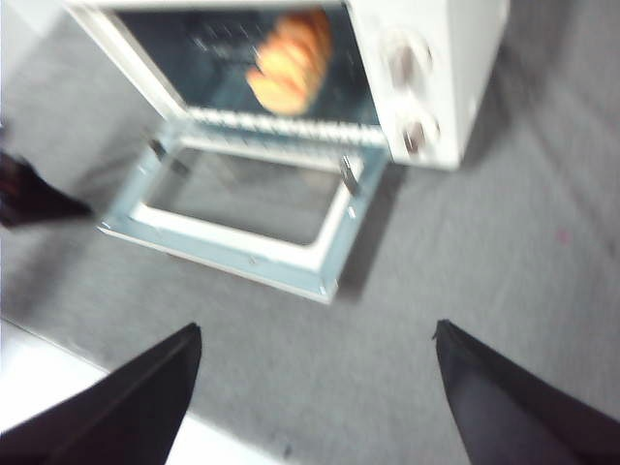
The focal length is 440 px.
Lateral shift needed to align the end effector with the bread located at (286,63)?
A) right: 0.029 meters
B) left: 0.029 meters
B)

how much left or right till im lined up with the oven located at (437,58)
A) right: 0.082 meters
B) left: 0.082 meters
A)

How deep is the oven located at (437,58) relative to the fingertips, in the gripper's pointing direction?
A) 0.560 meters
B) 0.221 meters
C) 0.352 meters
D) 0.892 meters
B)

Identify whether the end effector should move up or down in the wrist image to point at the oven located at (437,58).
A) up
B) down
A)

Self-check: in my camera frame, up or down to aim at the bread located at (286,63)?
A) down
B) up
B)

